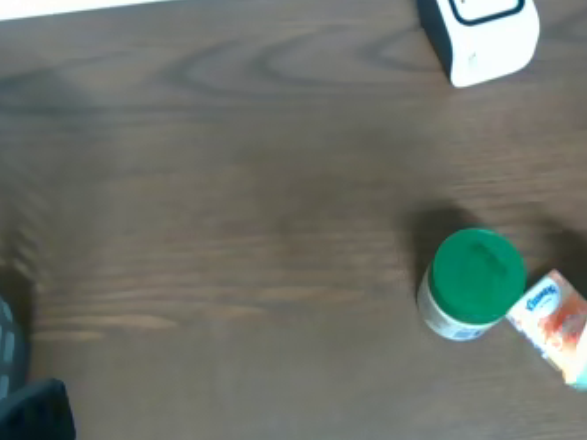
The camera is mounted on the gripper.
Query: Is the jar near (471,288)'s width under 5 cm?
Result: no
Query: The jar near (471,288) length in centimeters?
Result: approx. 9.2 cm
Query: Could you tell me how far apart the orange packet near (550,313) and the jar near (471,288) really are in centimeters?
Result: approx. 8.9 cm
Query: please estimate depth for the orange packet near (550,313)
Use centimeters.
Result: approx. 44.9 cm
Query: What's the camera depth reading for the jar near (471,288) in centimeters?
Result: approx. 40.6 cm
